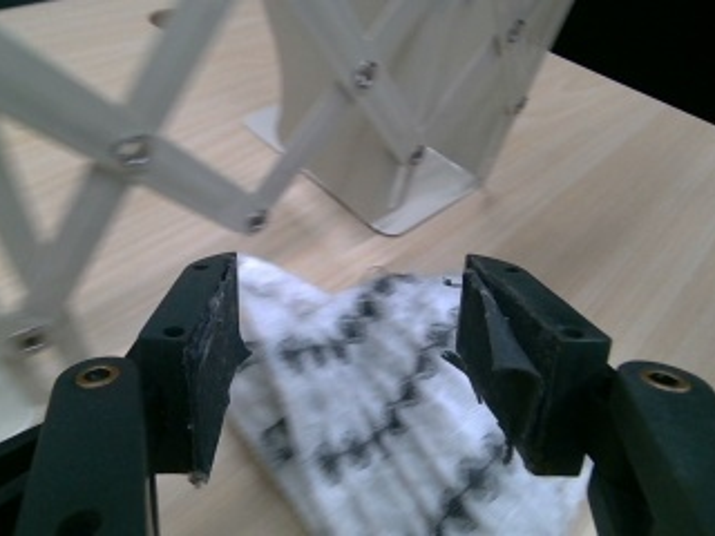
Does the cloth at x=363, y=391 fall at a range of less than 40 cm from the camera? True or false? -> true
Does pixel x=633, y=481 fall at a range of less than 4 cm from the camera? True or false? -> false
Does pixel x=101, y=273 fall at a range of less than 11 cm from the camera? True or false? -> false
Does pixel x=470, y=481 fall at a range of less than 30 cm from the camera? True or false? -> true
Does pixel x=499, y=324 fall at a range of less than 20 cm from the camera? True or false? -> true
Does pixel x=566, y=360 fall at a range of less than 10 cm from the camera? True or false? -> true
